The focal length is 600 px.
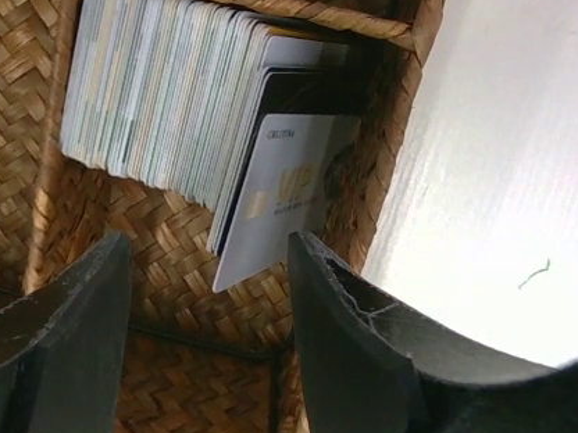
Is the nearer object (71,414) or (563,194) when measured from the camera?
(71,414)

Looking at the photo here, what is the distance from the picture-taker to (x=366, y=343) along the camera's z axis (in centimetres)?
8.2

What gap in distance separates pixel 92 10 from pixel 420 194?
0.152 metres

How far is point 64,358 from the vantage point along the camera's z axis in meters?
0.079

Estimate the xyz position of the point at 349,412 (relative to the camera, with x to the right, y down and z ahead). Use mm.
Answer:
(8, 26, 83)

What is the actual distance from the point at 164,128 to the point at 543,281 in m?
0.181

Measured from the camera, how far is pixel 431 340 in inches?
3.33

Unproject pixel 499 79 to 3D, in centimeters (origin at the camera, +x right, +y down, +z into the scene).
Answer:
(8.0, -5.3, 23.8)

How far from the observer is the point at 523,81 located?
0.238 metres

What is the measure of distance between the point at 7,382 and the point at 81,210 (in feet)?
0.515

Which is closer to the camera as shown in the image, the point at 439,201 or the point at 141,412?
the point at 141,412

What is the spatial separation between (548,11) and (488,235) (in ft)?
0.294

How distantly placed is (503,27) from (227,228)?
138 millimetres

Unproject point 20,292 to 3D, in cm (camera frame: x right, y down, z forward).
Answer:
(-12.4, 3.5, 26.5)

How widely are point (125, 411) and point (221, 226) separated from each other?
3.73 inches

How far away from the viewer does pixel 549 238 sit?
26.0 centimetres

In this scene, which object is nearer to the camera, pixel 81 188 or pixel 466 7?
pixel 81 188

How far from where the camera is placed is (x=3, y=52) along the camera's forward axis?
230 mm

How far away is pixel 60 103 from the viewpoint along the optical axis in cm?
16.0

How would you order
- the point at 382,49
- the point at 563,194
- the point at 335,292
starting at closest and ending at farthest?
1. the point at 335,292
2. the point at 382,49
3. the point at 563,194

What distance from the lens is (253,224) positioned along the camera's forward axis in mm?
177

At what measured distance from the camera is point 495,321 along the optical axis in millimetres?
273

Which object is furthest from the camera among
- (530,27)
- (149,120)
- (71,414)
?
(530,27)
